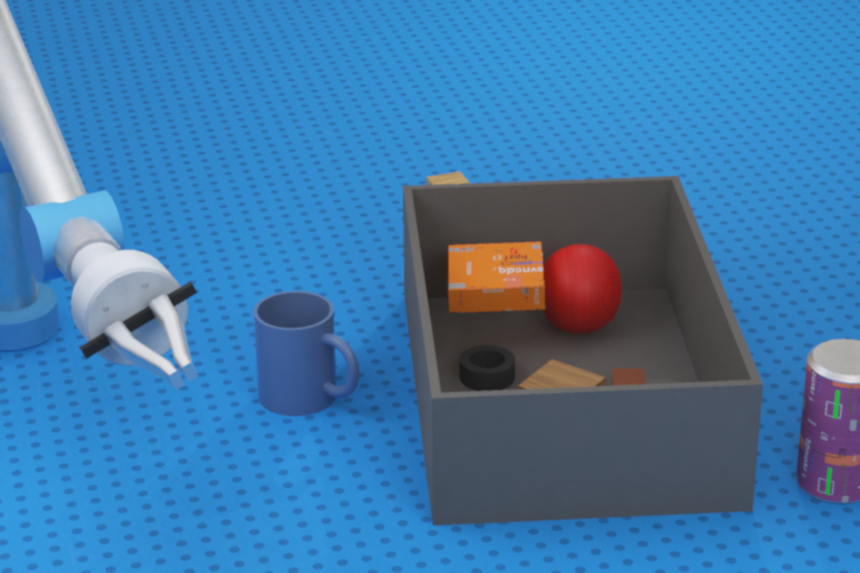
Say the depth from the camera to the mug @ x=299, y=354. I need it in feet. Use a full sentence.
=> From the lens, the mug @ x=299, y=354 is about 5.9 ft away.
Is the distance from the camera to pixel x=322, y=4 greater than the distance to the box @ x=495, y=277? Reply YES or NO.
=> YES.
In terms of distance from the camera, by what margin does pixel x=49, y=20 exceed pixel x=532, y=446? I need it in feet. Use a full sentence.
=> Compared with pixel x=532, y=446, pixel x=49, y=20 is farther from the lens by 3.3 ft.
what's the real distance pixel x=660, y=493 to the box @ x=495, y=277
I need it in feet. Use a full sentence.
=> The distance separating pixel x=660, y=493 and the box @ x=495, y=277 is roughly 1.0 ft.
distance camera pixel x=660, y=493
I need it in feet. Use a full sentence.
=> The distance from the camera to pixel x=660, y=493 is 5.5 ft.
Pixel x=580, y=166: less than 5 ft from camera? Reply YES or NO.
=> NO.
